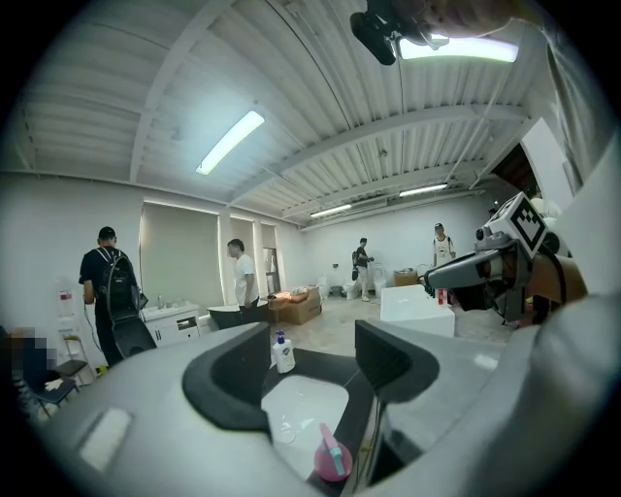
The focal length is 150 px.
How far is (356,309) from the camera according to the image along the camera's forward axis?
10.701 feet

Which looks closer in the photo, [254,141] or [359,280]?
[254,141]

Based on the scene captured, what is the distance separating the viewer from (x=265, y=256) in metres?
4.142

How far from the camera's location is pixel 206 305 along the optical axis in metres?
2.344

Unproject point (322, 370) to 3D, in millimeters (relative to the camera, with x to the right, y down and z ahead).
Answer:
(47, 537, 541)

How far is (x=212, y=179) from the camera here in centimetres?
216.4

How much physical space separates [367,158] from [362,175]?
0.548m

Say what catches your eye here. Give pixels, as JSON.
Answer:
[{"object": "bottle", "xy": [331, 460]}]

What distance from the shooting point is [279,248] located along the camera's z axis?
4429 mm

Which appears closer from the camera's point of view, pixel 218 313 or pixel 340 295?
pixel 218 313

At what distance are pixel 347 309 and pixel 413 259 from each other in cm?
245.0

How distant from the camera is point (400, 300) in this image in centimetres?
173.9

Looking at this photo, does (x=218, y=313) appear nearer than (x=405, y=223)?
Yes

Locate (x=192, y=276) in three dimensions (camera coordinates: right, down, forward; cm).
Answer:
(-218.7, 48.7, 222.7)

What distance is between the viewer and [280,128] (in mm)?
1468

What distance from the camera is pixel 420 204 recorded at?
3.530 meters

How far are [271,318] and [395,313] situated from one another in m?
2.497

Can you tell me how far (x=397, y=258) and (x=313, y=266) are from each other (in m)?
2.842
